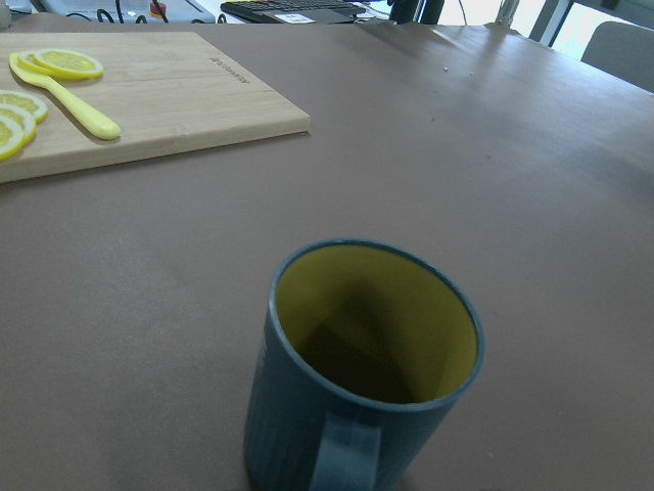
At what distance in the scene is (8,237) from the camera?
11.33 inches

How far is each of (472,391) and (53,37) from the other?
52.6 centimetres

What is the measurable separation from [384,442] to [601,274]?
34.4 centimetres

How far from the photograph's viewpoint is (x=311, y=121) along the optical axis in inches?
20.51

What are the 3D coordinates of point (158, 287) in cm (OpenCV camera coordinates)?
(-10.1, 2.4, 28.6)

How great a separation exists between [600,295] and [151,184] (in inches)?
14.60

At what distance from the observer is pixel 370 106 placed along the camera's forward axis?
0.595m

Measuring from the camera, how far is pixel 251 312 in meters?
0.288

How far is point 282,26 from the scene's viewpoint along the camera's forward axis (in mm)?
780

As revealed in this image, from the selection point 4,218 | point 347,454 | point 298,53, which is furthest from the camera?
point 298,53

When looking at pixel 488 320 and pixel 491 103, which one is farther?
pixel 491 103

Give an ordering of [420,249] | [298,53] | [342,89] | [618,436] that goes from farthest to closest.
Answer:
[298,53], [342,89], [420,249], [618,436]

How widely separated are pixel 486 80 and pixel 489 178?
1.271ft

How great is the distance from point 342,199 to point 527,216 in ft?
0.634

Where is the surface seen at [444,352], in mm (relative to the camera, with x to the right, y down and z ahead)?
(49, 44, 199)

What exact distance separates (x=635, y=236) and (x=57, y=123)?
0.547 meters

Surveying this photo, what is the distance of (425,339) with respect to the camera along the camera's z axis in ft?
0.689

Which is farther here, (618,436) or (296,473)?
(618,436)

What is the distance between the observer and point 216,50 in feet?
1.882

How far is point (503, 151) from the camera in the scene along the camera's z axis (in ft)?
1.919

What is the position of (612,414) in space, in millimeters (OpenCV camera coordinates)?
(176, 103, 292)

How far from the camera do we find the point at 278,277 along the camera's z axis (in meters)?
0.176

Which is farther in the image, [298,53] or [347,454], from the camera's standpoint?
[298,53]
